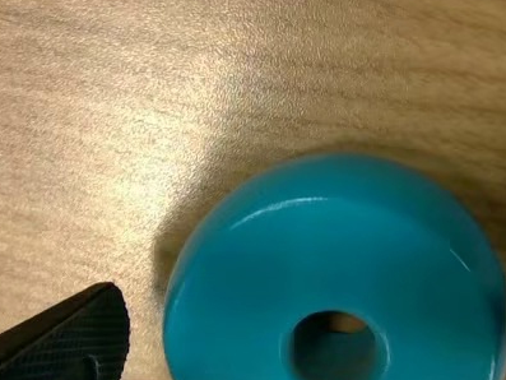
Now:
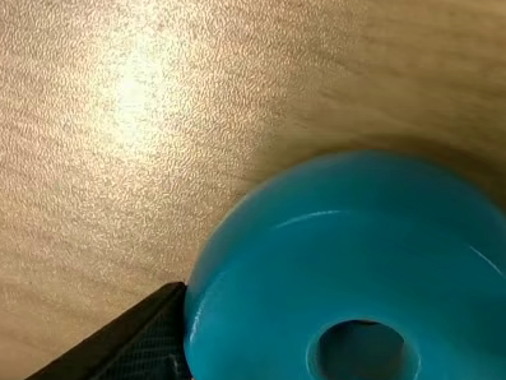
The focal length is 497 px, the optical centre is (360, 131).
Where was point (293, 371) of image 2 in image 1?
moved
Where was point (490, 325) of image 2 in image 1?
moved
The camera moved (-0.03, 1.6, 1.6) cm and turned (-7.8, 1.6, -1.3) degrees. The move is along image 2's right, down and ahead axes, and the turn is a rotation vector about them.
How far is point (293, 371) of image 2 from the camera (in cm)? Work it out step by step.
In image 1: it moved, so can't triangulate
Depth by eye ≈ 8.1 cm
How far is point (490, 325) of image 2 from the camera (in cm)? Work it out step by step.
In image 1: it moved, so can't triangulate
Depth by eye ≈ 7.7 cm
